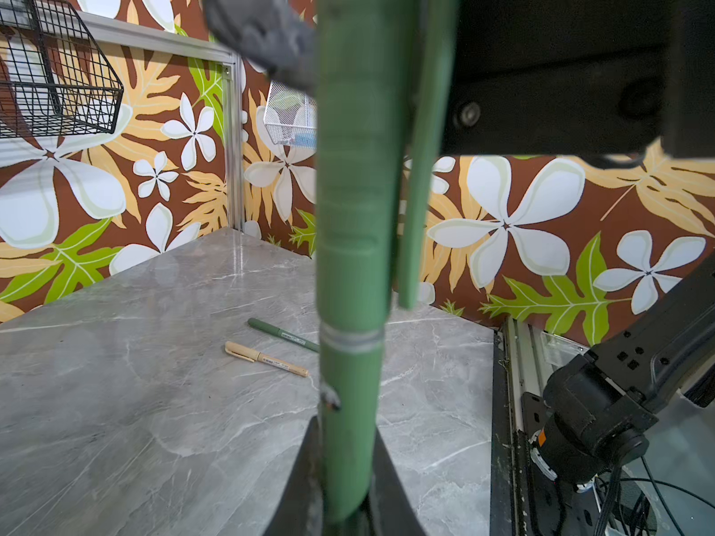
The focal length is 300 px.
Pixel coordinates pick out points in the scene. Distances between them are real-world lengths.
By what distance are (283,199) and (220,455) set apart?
57.5 centimetres

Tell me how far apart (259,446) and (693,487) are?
0.559m

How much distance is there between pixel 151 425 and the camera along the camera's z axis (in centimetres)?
34.8

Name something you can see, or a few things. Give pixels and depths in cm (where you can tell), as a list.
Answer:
- dark green pen (349, 278)
- capped tan pen (265, 358): 45.5 cm
- capped green pen (281, 333): 50.4 cm

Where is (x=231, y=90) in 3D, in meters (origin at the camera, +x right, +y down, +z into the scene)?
(-0.298, -0.392, 0.686)

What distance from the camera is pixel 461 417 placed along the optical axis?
1.458ft

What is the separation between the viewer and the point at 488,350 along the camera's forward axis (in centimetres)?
57.7

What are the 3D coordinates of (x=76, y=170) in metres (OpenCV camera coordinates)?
(-0.460, -0.149, 0.461)

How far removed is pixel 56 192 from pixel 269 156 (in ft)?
1.370

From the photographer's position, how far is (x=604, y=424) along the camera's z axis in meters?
0.321

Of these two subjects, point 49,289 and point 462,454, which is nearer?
point 462,454

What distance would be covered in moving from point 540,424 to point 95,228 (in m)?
0.783

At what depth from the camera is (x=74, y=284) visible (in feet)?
1.665

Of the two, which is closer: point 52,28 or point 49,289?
point 52,28

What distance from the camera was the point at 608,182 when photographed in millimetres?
514

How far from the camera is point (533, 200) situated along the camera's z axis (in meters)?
0.565

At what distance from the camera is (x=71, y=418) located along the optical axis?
13.22 inches

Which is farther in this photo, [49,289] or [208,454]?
[49,289]
